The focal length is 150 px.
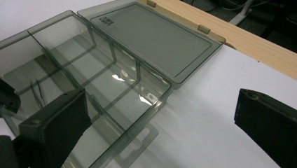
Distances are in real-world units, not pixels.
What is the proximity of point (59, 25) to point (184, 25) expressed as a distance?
0.199m

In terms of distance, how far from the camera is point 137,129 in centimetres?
13.2

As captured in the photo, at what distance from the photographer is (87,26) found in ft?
0.700

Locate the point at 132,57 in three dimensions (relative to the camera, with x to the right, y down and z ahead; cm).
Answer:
(-1.9, -3.1, 17.9)

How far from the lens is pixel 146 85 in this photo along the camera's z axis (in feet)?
0.644

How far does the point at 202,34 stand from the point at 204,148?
0.579ft

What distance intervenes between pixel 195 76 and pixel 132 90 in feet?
0.295

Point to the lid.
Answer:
(157, 38)

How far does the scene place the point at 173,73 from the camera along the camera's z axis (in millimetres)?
204

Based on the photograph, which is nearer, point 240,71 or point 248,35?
point 240,71

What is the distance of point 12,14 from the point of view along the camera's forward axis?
284mm

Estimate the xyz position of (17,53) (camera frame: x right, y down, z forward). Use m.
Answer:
(-0.177, -0.041, 0.204)

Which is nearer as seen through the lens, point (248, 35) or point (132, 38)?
point (132, 38)

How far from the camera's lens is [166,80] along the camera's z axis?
158mm

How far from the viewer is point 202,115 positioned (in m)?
0.179

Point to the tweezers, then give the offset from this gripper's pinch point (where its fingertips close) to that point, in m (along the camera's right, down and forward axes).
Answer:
[39,92], offset (-0.148, 0.005, 0.080)

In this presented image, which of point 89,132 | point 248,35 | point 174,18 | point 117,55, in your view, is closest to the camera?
point 89,132

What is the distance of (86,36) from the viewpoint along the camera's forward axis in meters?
0.246

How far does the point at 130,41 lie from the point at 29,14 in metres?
0.215
